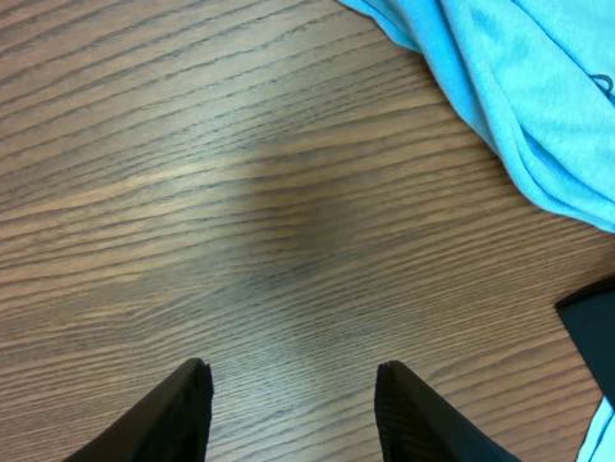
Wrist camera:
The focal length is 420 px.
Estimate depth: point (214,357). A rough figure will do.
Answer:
I'd say 25 centimetres.
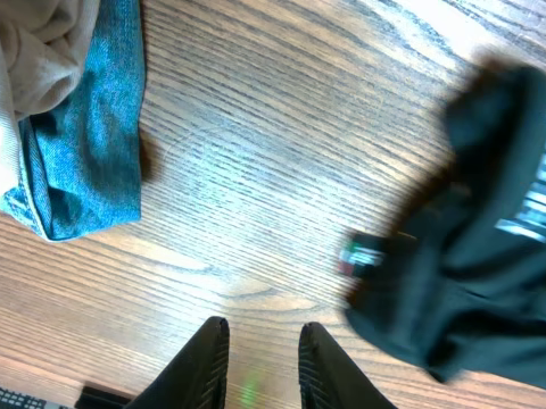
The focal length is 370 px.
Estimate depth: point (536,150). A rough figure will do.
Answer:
I'd say 14 centimetres.
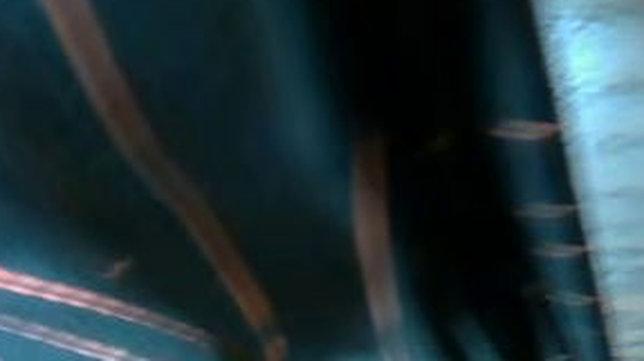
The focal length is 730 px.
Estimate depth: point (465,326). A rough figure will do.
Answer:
I'd say 8 centimetres.
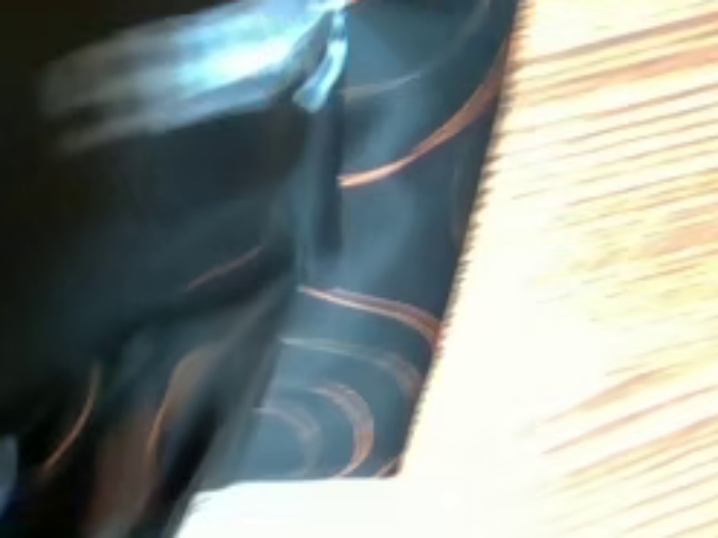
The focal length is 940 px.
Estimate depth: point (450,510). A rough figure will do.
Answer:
I'd say 25 centimetres.
